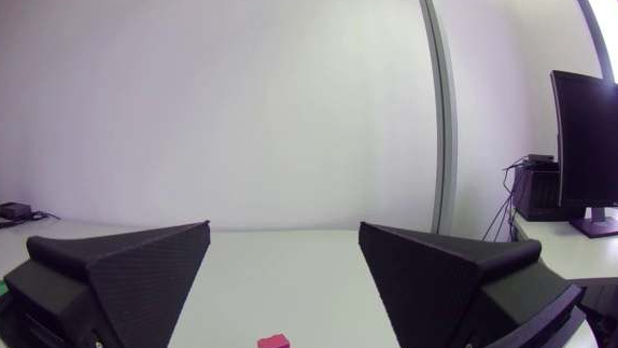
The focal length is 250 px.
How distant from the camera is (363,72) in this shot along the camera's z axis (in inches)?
32.01

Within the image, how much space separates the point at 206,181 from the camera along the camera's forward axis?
74.8 centimetres

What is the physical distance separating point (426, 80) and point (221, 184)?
88.1 cm

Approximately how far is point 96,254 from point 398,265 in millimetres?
93

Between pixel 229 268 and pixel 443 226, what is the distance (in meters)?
0.610

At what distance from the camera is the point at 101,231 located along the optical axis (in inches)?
24.00

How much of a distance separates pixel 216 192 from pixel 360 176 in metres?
0.489

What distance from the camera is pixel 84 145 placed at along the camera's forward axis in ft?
2.074

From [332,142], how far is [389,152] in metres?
0.223

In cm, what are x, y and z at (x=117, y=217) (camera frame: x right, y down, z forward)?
(-69.5, 16.8, 69.0)

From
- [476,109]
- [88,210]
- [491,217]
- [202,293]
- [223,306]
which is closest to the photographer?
[223,306]

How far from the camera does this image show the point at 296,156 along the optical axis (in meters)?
0.798

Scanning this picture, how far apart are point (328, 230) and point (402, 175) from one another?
348 mm

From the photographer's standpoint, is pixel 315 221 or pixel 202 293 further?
pixel 315 221

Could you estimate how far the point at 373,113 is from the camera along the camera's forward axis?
2.740 ft

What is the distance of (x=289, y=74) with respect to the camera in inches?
30.07

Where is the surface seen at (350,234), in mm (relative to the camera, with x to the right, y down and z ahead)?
(133, 191, 756)

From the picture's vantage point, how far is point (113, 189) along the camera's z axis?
0.678 meters

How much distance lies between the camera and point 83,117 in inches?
24.33

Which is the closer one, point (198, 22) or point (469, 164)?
point (198, 22)

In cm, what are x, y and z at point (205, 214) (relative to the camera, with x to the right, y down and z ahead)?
(-34.3, 13.9, 75.8)

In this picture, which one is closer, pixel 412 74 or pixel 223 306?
pixel 223 306

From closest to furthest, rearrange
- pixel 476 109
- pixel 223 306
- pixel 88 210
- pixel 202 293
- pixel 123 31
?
pixel 223 306
pixel 202 293
pixel 123 31
pixel 88 210
pixel 476 109
